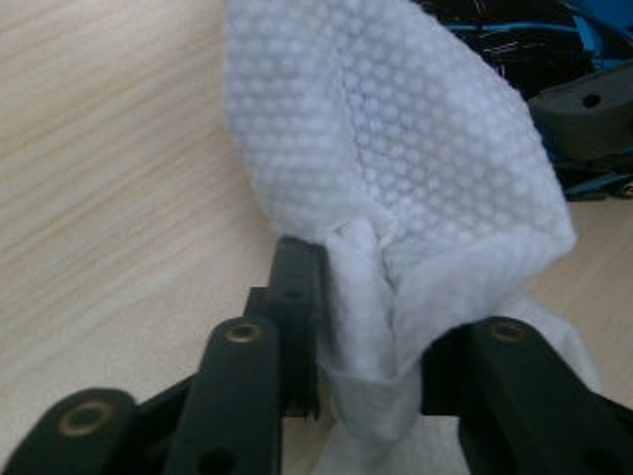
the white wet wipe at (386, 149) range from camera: 82 mm.
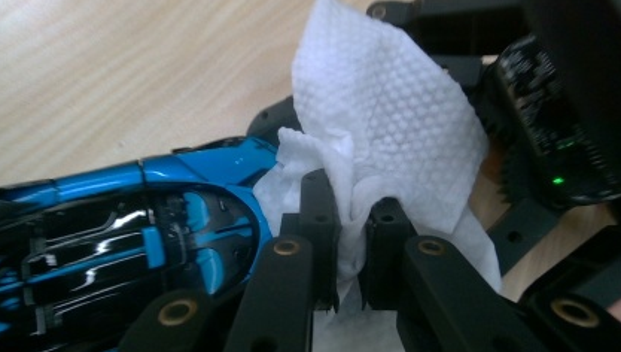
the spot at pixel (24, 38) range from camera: 134 mm.
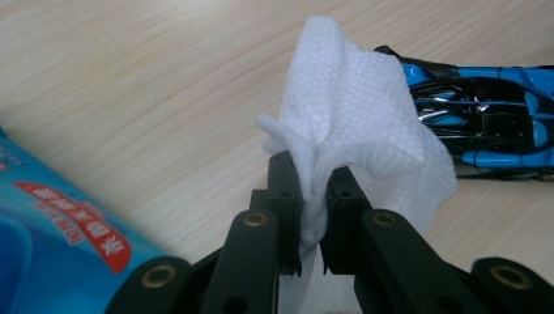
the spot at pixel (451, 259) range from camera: 155 mm.
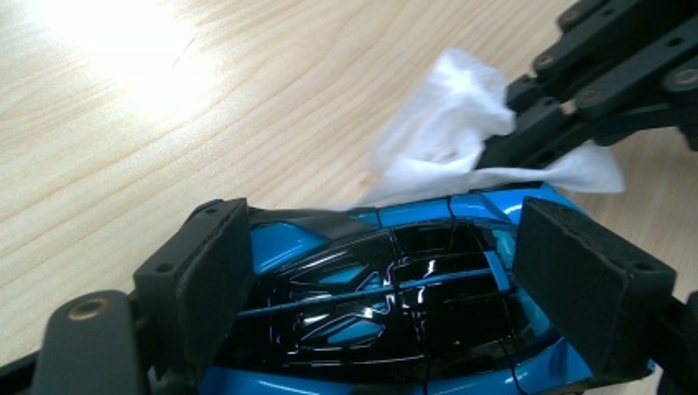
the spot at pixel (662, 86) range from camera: 96 mm.
